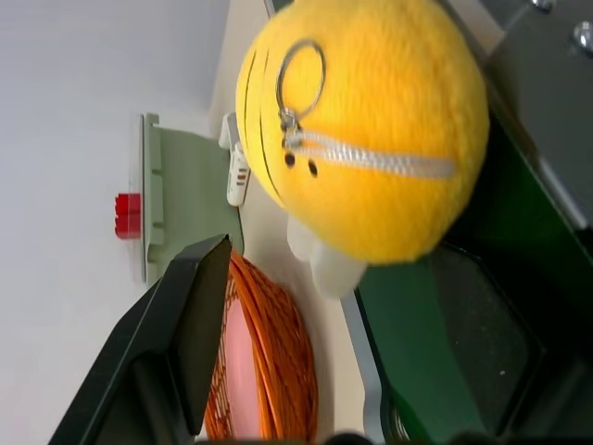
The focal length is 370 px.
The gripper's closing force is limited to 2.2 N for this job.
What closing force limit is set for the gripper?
The gripper's closing force is limited to 2.2 N.
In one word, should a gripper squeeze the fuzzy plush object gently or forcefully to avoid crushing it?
Gently
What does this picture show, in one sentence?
A yellow plush with a key ring and a silvery strip is close to the camera, with a woven orange basket, a green surface and a pale wall around it.
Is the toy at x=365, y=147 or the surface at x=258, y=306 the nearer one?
toy at x=365, y=147
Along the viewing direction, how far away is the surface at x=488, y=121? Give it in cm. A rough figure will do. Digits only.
7
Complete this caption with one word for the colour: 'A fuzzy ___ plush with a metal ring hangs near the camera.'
Yellow
